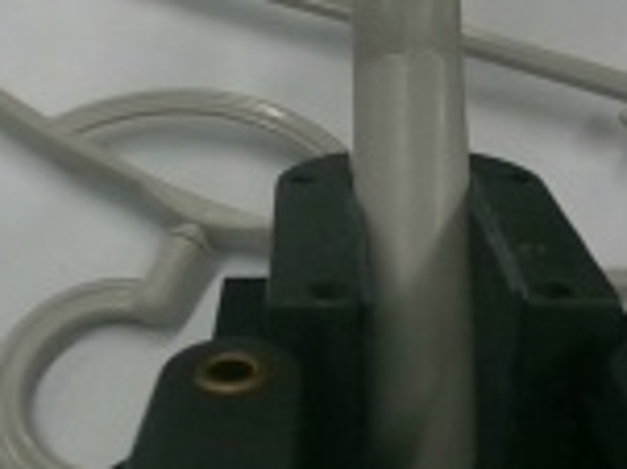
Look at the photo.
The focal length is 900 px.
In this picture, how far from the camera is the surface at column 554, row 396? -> 0.08 meters
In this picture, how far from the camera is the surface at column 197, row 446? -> 0.06 meters
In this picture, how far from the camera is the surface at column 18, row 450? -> 0.23 meters
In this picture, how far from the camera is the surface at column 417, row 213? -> 0.10 meters
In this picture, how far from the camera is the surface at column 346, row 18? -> 0.32 meters
